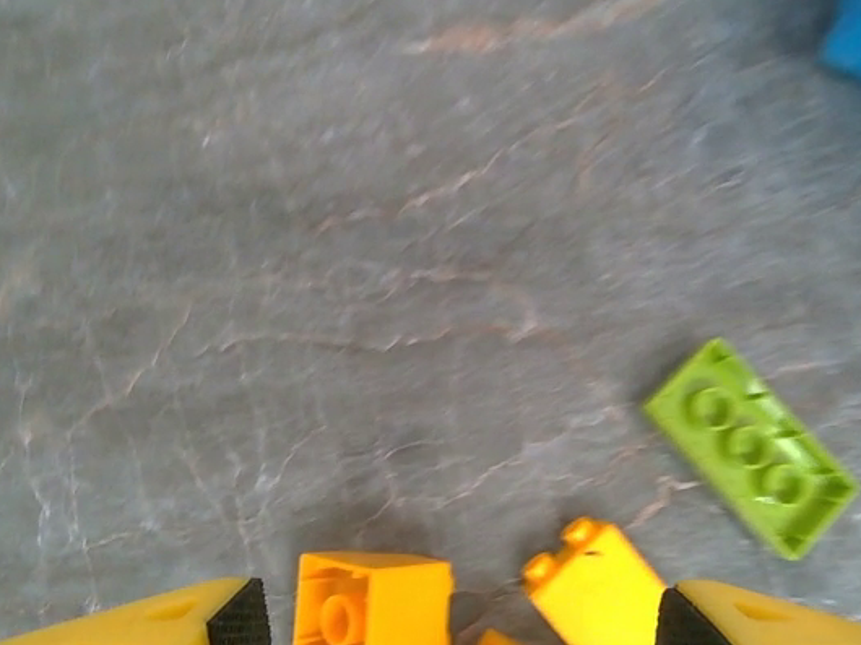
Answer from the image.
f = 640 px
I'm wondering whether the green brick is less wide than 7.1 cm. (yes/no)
yes
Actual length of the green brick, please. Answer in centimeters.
about 6.5 cm
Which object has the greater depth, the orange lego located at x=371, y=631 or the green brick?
the green brick
